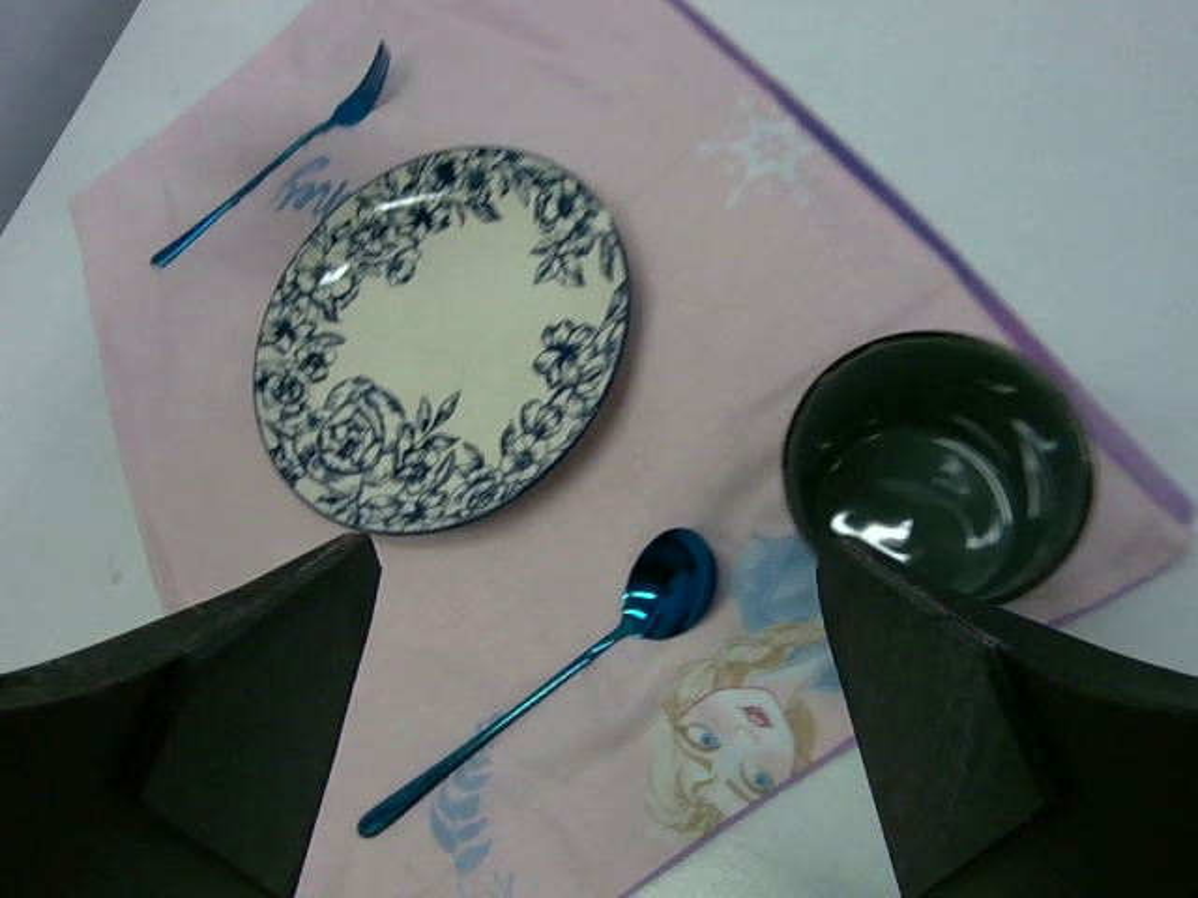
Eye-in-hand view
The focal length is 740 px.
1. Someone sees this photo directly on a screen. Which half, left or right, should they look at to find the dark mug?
Right.
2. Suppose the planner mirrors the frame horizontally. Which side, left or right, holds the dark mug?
Left.
